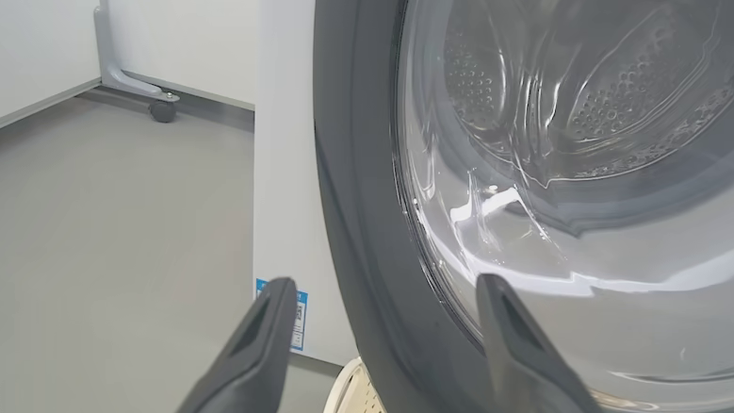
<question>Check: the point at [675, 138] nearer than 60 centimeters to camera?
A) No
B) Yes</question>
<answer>B)</answer>
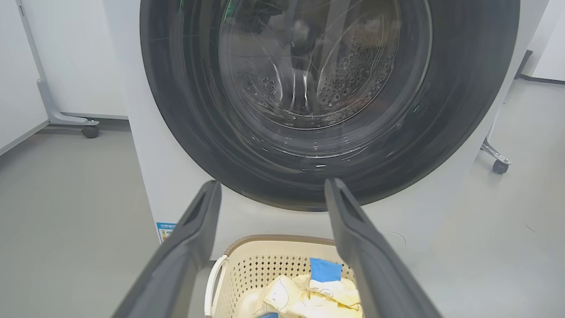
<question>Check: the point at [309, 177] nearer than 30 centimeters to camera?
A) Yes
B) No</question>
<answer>B)</answer>
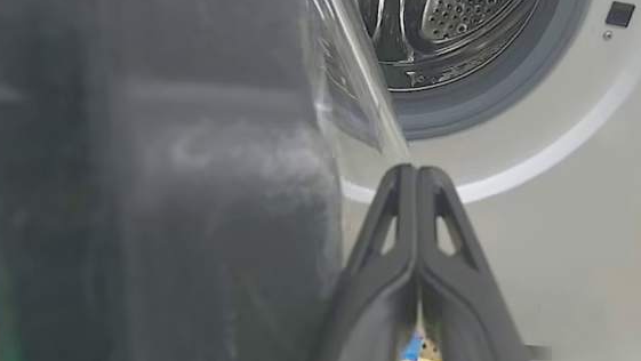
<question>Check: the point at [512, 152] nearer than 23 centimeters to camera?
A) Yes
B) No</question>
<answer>B)</answer>
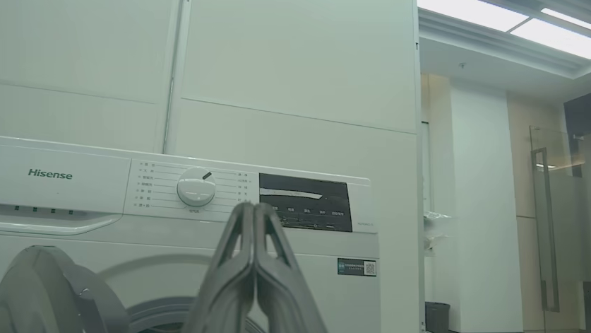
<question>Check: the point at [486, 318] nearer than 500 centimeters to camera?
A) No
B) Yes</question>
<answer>B)</answer>
